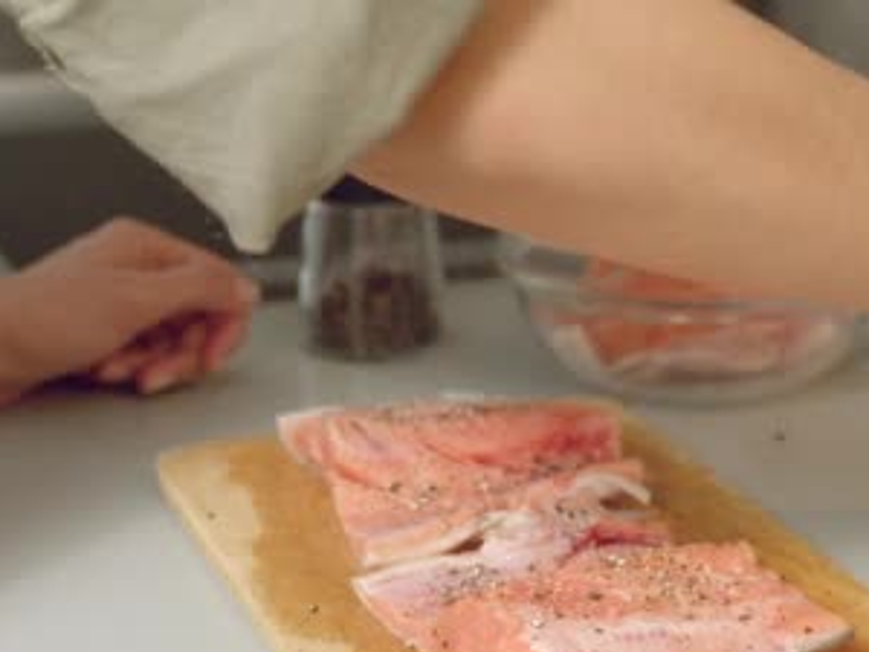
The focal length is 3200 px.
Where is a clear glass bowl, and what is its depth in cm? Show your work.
Location: (670, 331)
Edges: (502, 270), (835, 366)
Span in the image = sqrt((835 - 502)^2 + (366 - 270)^2) = 347 px
Real span ≈ 15.6 cm
Distance = focal length * real span / span in the image = 3200 * 15.6 / 347 = 143.9 cm
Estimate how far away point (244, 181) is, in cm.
104.7
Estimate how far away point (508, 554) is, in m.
1.222
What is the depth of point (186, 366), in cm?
144.0
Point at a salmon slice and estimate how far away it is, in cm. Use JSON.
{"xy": [624, 630], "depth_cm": 114.3}
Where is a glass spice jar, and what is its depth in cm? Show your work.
Location: (369, 273)
Edges: (357, 181), (380, 357)
Span in the image = sqrt((380 - 357)^2 + (357 - 181)^2) = 177 px
Real span ≈ 8.3 cm
Distance = focal length * real span / span in the image = 3200 * 8.3 / 177 = 150.1 cm
